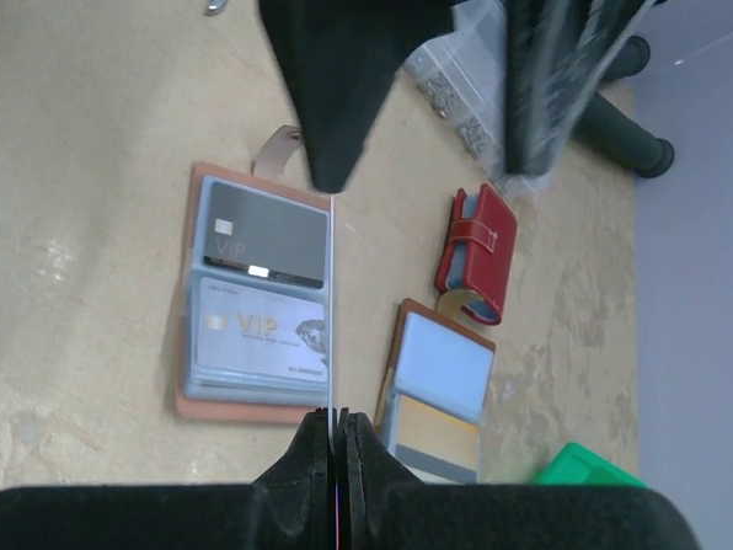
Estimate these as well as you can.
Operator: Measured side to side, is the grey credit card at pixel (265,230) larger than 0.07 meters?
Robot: no
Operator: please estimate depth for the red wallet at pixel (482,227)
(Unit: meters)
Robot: 0.451 meters
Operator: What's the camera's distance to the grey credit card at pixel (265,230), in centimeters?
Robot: 34.5 centimeters
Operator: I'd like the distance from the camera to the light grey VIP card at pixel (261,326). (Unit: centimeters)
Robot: 32.2 centimeters
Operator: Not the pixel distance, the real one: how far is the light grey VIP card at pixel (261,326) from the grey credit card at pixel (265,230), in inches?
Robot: 2.6 inches
